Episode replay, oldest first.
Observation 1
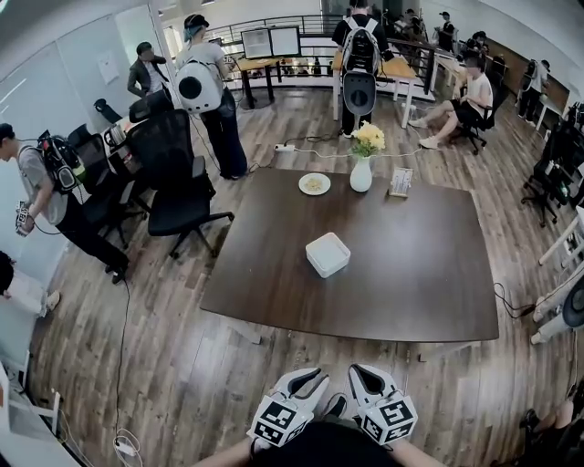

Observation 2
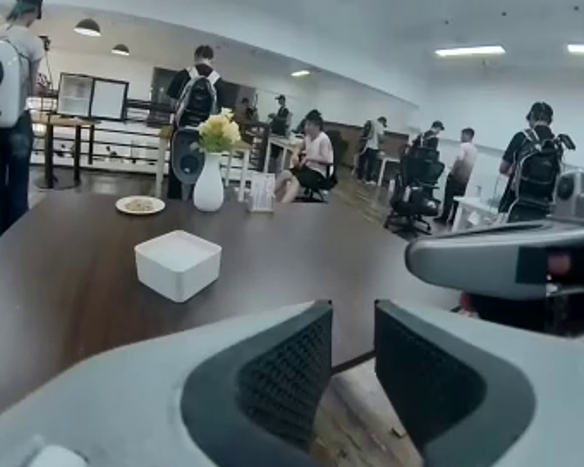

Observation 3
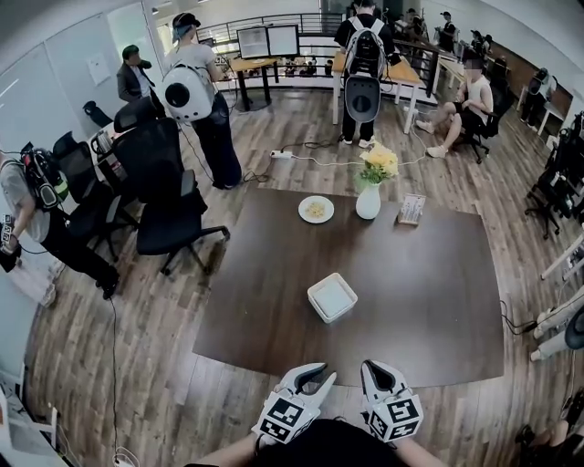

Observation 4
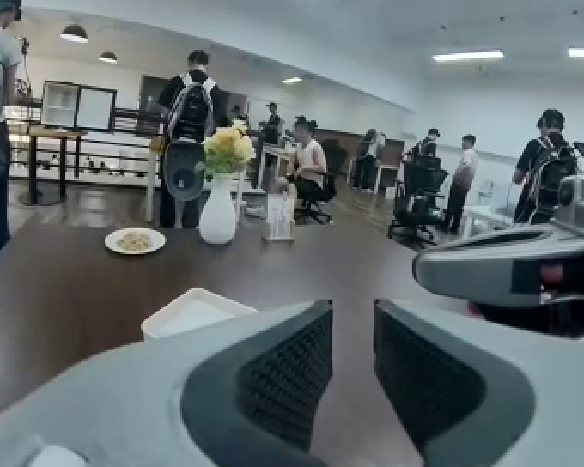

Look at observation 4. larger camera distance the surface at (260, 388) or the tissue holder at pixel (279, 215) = the tissue holder at pixel (279, 215)
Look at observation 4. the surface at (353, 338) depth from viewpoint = 0.5 m
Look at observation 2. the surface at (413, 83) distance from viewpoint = 4.3 m
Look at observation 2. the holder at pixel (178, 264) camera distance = 0.5 m
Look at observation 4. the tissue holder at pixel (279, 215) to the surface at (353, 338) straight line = 0.5 m
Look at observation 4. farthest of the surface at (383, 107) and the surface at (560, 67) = the surface at (383, 107)
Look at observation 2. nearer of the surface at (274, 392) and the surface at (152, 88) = the surface at (274, 392)
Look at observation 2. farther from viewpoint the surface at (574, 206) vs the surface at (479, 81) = the surface at (479, 81)
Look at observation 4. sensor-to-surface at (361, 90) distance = 4.0 m
